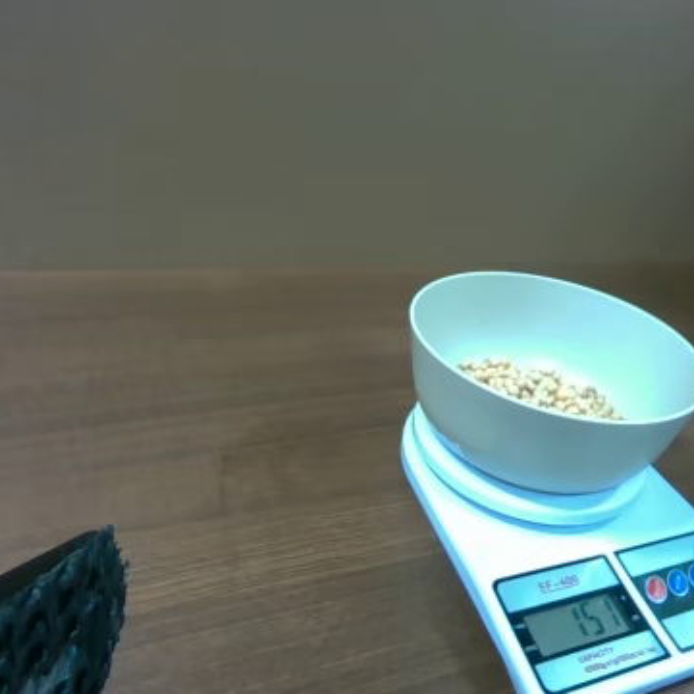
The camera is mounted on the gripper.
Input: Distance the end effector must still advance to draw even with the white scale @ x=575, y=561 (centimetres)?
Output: ~16 centimetres.
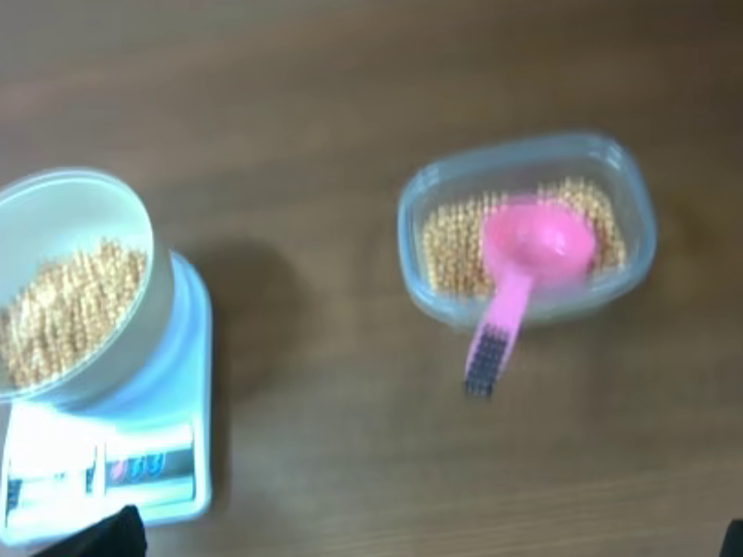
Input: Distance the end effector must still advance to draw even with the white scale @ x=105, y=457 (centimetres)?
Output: ~27 centimetres.
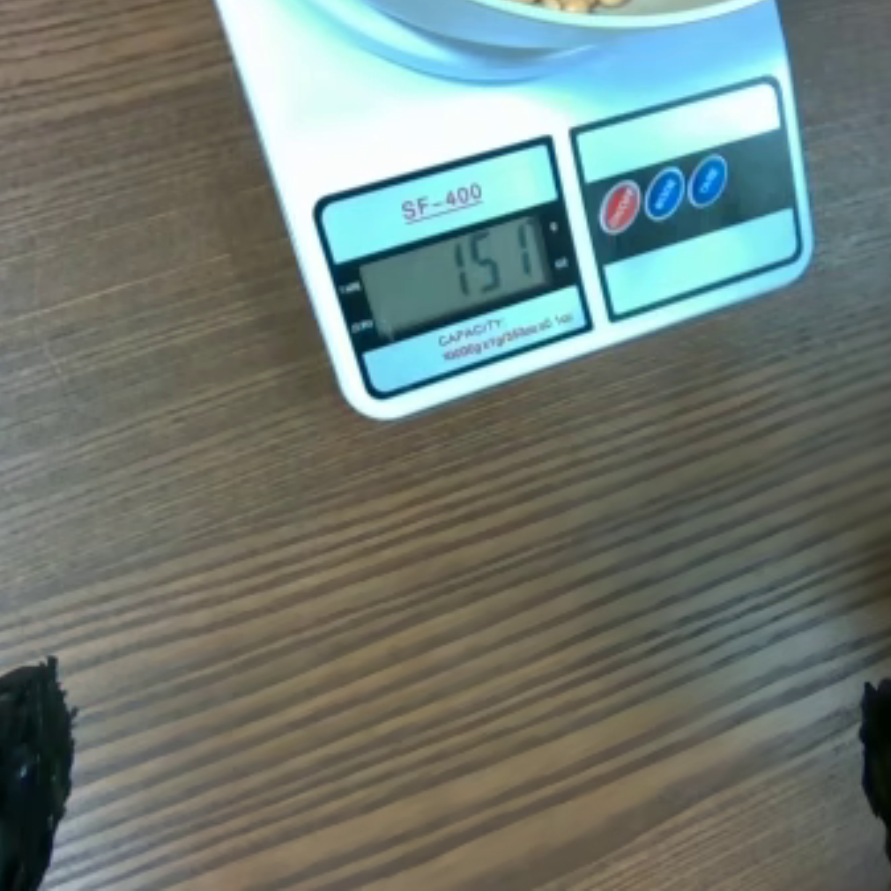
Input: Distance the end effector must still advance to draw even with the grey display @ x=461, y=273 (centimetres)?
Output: ~16 centimetres.
